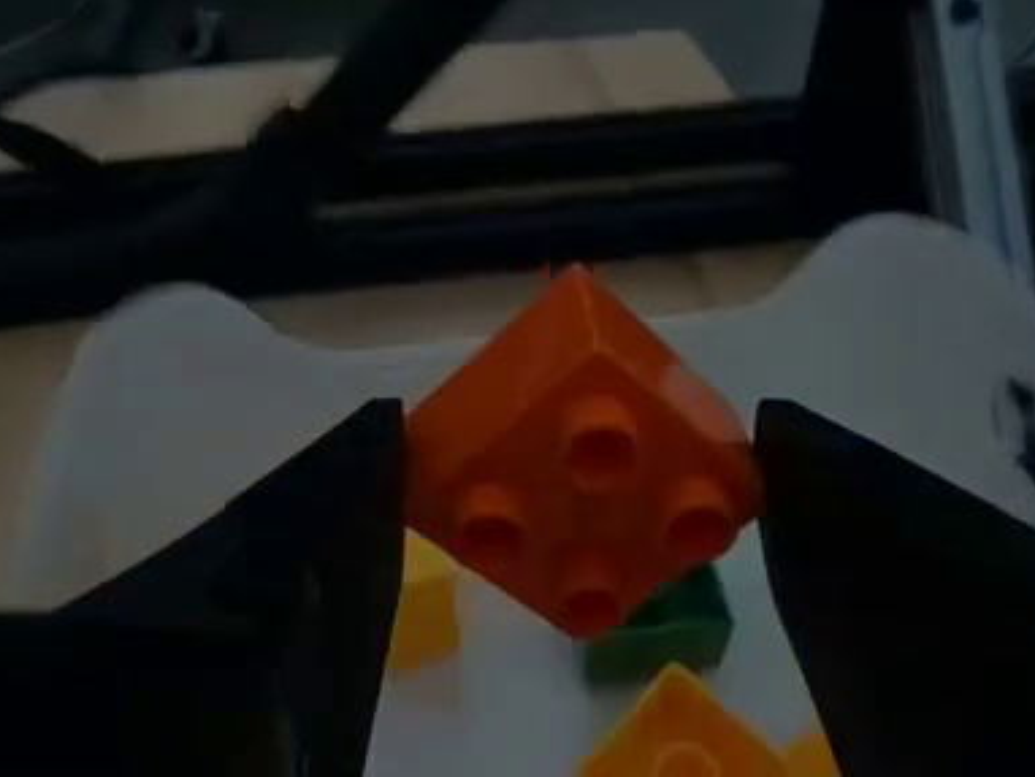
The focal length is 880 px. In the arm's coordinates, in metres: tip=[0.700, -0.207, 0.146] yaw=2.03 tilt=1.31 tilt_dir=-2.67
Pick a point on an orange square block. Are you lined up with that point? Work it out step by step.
Orange square block: at (581, 475)
Spot straight below the gripper: (594, 451)
Error right in the picture ≈ -0.003 m
Error up in the picture ≈ -0.013 m
Picture right, in the arm's axes = (cos(yaw), sin(yaw)) = (cos(2.03), sin(2.03)) = (-0.443, 0.896)
Picture up, in the arm's axes = (-sin(yaw), cos(yaw)) = (-0.896, -0.443)
Move = error right · picture right + error up · picture up = -0.003 · (-0.443, 0.896) + (-0.013) · (-0.896, -0.443) = (0.013, 0.003) m
Goal = tip + move = (0.700, -0.207) + (0.013, 0.003) = (0.713, -0.204) m
Distance to move = √(0.013² + 0.003²) = 0.013 m
Lined up (within 0.02 m)? 0.013 < 0.02, so yes
